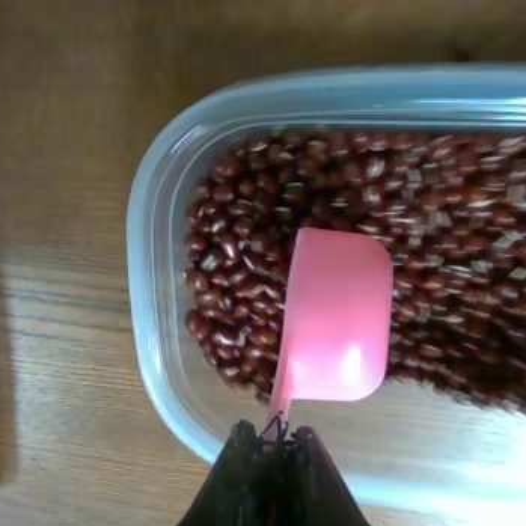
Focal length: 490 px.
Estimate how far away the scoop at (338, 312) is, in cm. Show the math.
Physical size ≈ 4.2 cm
Edge pixels: (326, 400), (349, 234)
Size in the image = sqrt((349 - 326)^2 + (400 - 234)^2) = 168 px
Depth = focal length * physical size / size in the image = 490 * 4.2 / 168 = 12.2 cm
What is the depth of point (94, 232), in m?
0.22
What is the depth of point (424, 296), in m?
0.16
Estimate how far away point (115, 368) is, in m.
0.24
